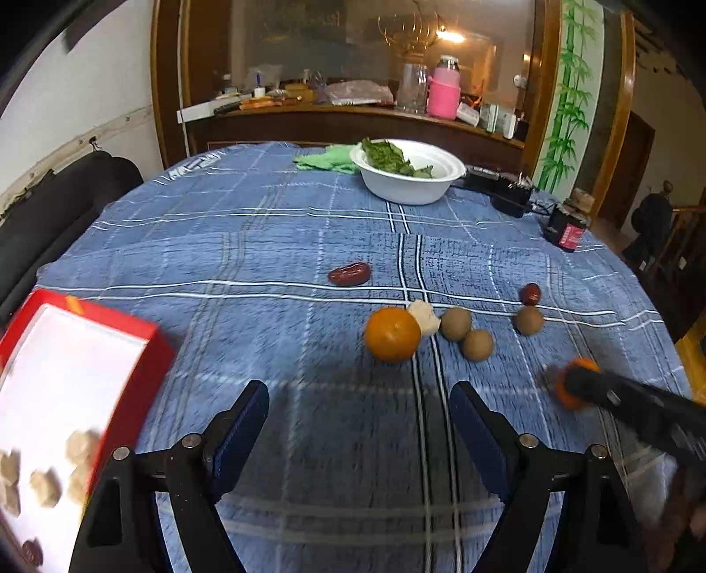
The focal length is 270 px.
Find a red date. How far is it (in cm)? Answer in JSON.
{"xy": [351, 275], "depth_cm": 20.2}
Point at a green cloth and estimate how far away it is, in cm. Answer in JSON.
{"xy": [336, 156], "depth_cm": 40.8}
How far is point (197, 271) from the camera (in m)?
0.210
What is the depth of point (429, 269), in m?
0.230
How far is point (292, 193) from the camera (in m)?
0.323
